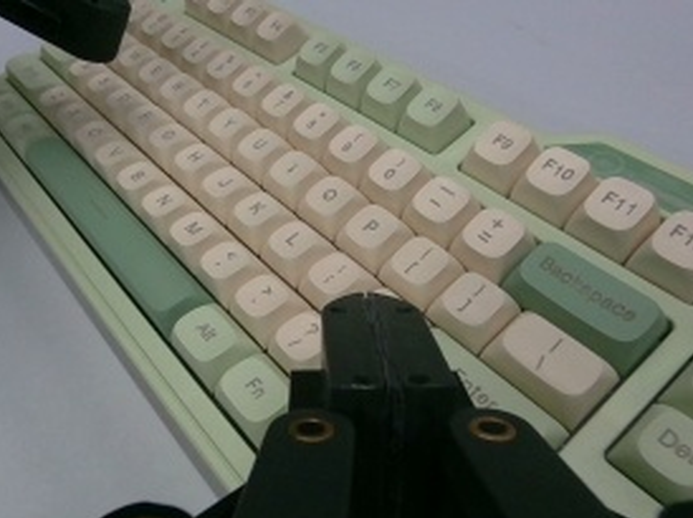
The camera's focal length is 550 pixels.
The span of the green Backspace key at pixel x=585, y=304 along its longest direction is 36 mm.
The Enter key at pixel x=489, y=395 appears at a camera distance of 127 mm.
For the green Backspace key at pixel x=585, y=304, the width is 18 mm.
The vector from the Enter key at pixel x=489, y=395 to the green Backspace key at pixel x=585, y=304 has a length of 33 mm.
